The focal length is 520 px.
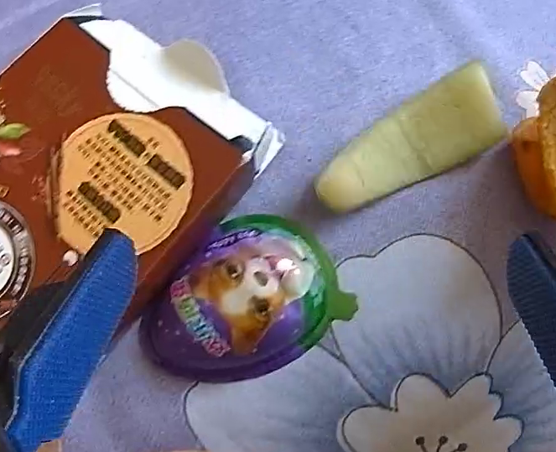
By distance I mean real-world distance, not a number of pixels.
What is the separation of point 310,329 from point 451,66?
12.8cm

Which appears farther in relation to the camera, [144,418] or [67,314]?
[144,418]

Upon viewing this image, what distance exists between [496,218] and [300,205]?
0.077m

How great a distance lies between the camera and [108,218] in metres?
0.162

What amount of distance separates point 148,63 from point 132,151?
0.041 meters

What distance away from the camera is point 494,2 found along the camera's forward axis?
0.219m

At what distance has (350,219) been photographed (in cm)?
19.0

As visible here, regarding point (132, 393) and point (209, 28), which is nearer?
point (132, 393)

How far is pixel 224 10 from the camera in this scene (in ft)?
0.702

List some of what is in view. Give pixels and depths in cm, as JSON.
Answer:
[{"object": "brown carton", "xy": [23, 202], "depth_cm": 16.4}, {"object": "purple snack pack", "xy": [241, 302], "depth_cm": 15.7}]

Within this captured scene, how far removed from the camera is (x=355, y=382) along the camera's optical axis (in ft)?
0.568

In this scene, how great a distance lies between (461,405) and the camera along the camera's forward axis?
0.170 m

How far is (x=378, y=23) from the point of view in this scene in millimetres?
213

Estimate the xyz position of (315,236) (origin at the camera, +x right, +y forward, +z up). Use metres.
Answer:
(0.014, 0.188, -0.004)

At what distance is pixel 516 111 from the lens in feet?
0.663

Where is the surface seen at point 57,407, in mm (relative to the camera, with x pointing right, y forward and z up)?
(-39, 82, -34)

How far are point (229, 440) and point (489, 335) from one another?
0.325ft

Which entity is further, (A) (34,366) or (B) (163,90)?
(B) (163,90)
